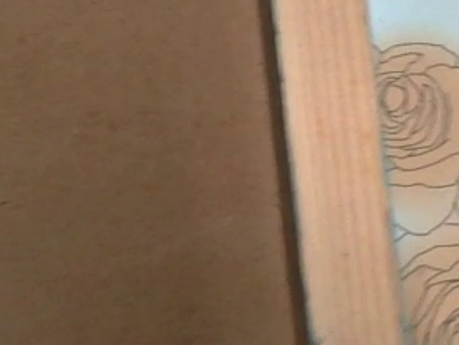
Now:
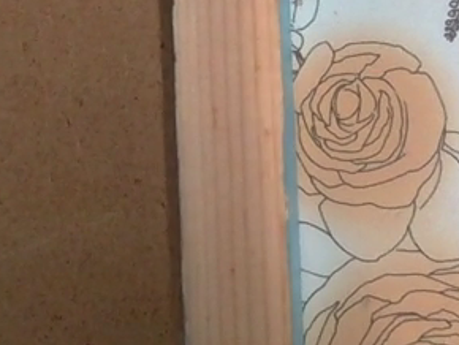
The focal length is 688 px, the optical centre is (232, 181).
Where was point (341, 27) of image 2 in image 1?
[386, 32]
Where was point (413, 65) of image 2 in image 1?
[452, 61]
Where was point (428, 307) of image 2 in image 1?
out of view
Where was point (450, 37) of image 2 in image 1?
out of view
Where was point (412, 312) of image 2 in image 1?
out of view
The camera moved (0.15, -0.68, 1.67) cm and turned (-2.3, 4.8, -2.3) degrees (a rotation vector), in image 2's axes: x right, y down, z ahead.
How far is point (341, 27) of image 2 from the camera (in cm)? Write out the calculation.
Match in image 1: (386, 32)
Lens distortion: small
Corrected for the turn = (386, 32) rotated by (2.3, -4.8, 2.3) degrees = (334, 10)
Shift in y = 10 - 27 = -17 px
Pixels from centre = 10 - 181 = -171 px
Depth = (focal length × move down - pixels from centre × move ahead) / shift = (688 × (-0.68) - (-171) × 1.67) / (-17) = (-467.84 - (-285.57)) / (-17) = -182.27 / (-17) = 10.7 cm
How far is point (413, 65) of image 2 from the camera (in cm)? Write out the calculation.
Match in image 1: (452, 61)
Lens distortion: small
Corrected for the turn = (452, 61) rotated by (2.3, -4.8, 2.3) degrees = (396, 43)
Shift in y = 43 - 65 = -22 px
Pixels from centre = 43 - 181 = -138 px
Depth = (focal length × move down - pixels from centre × move ahead) / shift = (688 × (-0.68) - (-138) × 1.67) / (-22) = (-467.84 - (-230.46)) / (-22) = -237.38 / (-22) = 10.8 cm
